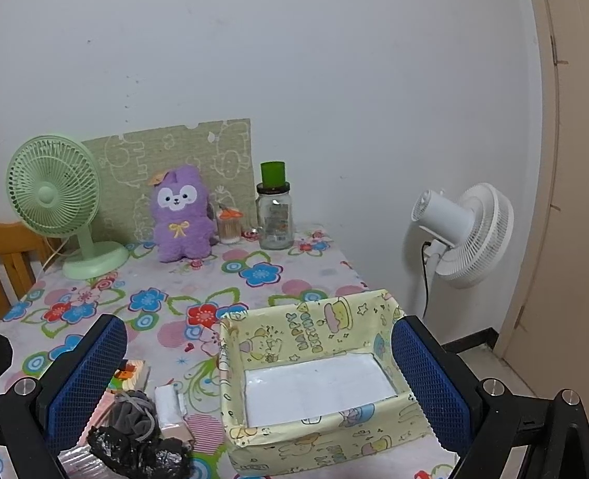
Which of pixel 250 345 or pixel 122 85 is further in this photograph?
pixel 122 85

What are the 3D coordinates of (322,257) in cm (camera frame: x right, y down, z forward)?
(5.9, 3.9, 68.0)

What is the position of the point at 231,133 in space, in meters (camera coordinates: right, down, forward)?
(-0.149, -0.256, 0.737)

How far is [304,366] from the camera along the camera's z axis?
0.378 metres

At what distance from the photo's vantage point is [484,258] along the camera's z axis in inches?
26.59

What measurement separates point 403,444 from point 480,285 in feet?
3.549

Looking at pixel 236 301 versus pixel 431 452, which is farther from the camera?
pixel 236 301

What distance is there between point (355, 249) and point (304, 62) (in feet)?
1.750

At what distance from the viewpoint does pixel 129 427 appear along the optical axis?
26.3 cm

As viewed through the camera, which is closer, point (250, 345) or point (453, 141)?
point (250, 345)

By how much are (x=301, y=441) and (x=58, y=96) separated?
0.873m

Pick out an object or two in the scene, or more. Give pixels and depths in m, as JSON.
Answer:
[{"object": "yellow box", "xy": [313, 442], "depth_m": 0.224}]

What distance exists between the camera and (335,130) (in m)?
0.786

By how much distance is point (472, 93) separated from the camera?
0.819m

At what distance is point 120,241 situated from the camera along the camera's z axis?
0.774 metres

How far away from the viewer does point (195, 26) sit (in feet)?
2.009

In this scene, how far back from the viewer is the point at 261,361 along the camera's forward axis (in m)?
0.369

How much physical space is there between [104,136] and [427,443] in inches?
34.07
